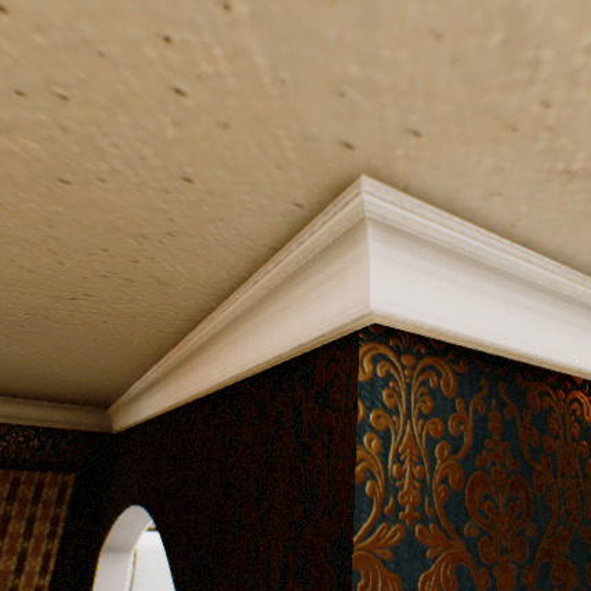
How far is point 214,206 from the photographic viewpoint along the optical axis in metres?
0.92

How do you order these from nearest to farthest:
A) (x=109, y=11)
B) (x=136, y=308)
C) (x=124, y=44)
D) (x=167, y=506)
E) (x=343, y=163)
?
(x=109, y=11), (x=124, y=44), (x=343, y=163), (x=136, y=308), (x=167, y=506)

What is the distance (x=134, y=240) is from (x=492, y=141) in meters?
0.80

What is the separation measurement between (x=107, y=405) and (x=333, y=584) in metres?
3.74

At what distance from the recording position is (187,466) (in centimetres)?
180

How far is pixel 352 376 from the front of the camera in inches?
34.5

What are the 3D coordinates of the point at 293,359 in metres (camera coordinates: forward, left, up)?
(1.14, 0.00, -0.17)

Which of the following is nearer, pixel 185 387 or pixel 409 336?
pixel 409 336

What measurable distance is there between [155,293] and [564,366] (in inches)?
45.5

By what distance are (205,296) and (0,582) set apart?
373cm

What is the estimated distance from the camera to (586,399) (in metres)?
1.18

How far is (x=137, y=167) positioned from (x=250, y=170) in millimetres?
206

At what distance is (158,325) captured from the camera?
1.69 meters

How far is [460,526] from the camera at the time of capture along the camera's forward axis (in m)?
0.86

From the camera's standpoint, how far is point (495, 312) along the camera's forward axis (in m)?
0.95

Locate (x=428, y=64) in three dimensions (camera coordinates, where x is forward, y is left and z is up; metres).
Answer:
(0.58, -0.17, 0.29)

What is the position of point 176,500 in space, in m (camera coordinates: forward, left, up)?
(1.83, 0.50, -0.86)

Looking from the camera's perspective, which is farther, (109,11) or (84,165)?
(84,165)

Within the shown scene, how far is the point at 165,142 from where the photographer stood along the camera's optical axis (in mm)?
761

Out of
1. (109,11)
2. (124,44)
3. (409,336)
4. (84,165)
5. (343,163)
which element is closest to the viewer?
(109,11)

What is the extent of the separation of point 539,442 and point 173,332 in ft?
4.31

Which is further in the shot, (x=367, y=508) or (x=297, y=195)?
(x=297, y=195)

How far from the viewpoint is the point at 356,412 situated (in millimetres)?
831
